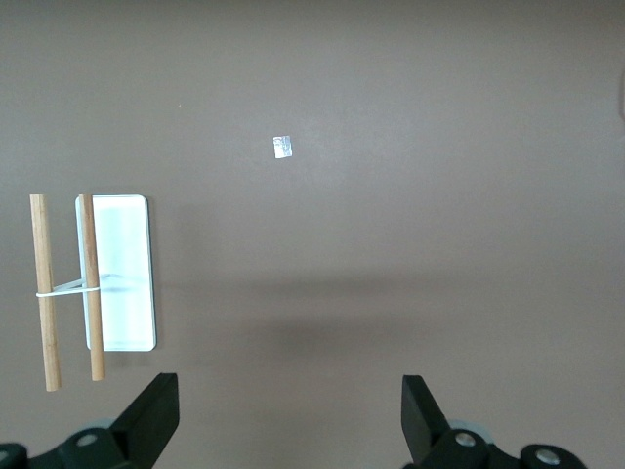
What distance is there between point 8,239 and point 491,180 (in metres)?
0.736

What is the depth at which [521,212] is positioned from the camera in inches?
21.72

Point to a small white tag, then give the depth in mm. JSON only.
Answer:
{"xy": [283, 146], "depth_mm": 552}

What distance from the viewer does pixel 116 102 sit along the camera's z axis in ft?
1.815

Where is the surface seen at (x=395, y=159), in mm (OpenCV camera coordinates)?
(117, -115, 550)

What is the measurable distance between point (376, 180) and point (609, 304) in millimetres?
397

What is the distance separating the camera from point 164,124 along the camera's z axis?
55.5 centimetres

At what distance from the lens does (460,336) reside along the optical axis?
57.3 cm

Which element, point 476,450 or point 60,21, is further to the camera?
point 60,21

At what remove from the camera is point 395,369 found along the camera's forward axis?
58.2 cm

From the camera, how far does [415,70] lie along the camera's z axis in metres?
0.536

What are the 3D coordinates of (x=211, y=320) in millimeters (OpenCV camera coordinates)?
(-161, 127, 583)

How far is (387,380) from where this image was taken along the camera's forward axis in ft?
1.916

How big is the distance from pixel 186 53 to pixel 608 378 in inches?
31.39

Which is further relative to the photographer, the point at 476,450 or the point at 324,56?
the point at 324,56

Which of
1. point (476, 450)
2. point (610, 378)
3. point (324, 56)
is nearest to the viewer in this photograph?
point (476, 450)

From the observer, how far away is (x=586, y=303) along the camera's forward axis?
1.845ft

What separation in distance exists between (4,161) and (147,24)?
0.300 meters
